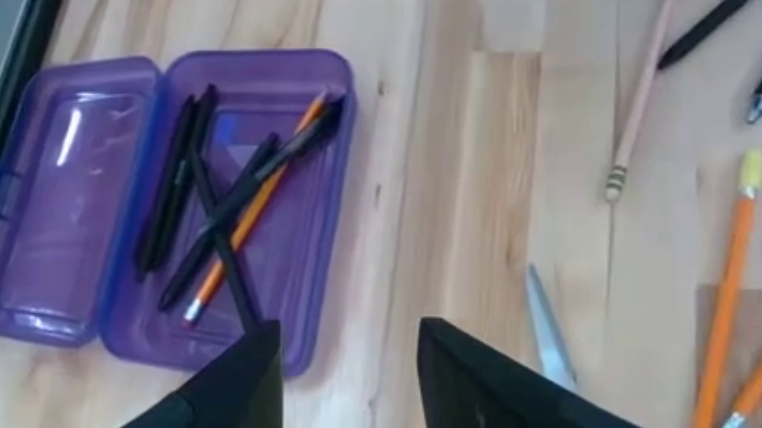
Prompt: To push the black pen at pixel (696, 35) closer to the scissors at pixel (552, 344), which way in the camera image should the gripper shove it, left or right?
Response: Left

Prompt: Cutting the photo along a vertical line between the black pen at pixel (696, 35) and the scissors at pixel (552, 344), which half, right or left, would the black pen at pixel (696, 35) end up in?
Response: Right

